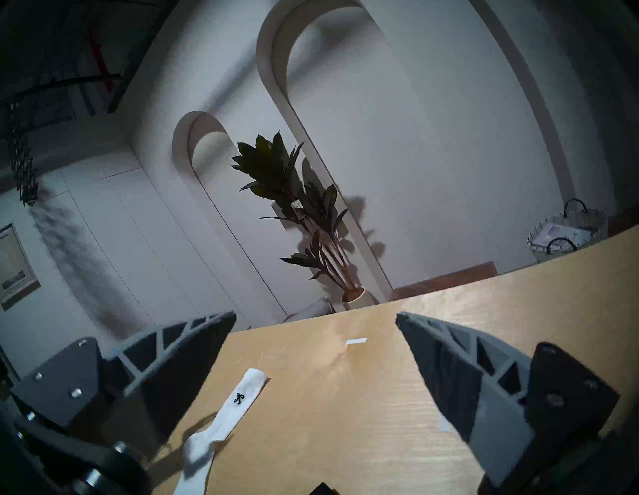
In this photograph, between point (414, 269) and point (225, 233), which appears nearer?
point (414, 269)

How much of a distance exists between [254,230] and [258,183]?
81.2 cm

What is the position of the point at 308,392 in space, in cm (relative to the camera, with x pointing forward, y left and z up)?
(38.5, 1.3, -24.1)

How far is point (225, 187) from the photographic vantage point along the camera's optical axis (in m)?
2.303

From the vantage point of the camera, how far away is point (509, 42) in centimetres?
100.6

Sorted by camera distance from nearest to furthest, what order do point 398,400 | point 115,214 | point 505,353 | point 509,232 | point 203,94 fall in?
point 505,353 → point 398,400 → point 509,232 → point 203,94 → point 115,214

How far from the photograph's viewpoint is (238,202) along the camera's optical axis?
2308mm

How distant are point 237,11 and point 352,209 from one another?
166.1 cm

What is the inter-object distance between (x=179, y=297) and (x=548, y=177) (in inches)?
117.89

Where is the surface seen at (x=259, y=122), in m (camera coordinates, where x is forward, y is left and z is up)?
(1.693, 0.406, 0.893)

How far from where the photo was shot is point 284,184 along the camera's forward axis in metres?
1.649

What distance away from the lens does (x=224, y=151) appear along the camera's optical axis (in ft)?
6.992

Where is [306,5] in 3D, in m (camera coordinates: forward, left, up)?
(1.369, 0.062, 1.624)

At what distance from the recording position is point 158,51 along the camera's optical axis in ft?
5.761

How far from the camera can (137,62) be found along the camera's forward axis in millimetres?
1852

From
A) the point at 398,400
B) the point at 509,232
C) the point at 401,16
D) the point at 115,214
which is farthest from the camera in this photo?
the point at 115,214

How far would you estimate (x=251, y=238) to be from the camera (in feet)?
7.955

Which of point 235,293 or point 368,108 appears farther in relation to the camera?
point 235,293

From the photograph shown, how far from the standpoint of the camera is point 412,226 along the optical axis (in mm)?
1734

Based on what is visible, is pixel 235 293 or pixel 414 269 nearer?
pixel 414 269

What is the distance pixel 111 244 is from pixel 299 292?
1.787 meters

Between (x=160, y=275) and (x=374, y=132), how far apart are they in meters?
2.227

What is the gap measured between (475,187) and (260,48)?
1.666 metres
